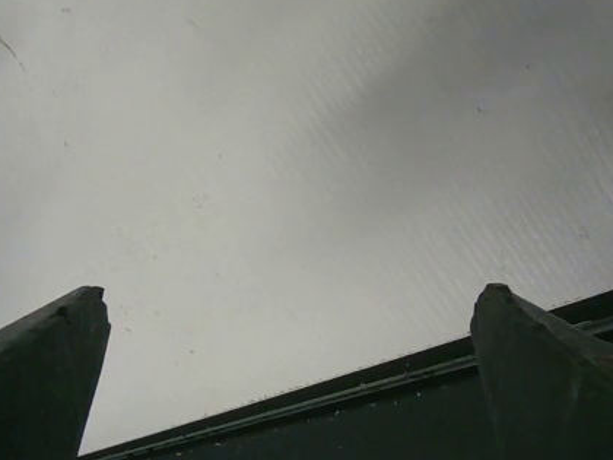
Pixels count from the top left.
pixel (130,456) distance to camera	451 millimeters.
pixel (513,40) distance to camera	199 millimeters.
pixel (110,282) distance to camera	367 millimeters.
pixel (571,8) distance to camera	187 millimeters.
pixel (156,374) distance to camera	387 millimeters.
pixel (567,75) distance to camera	196 millimeters.
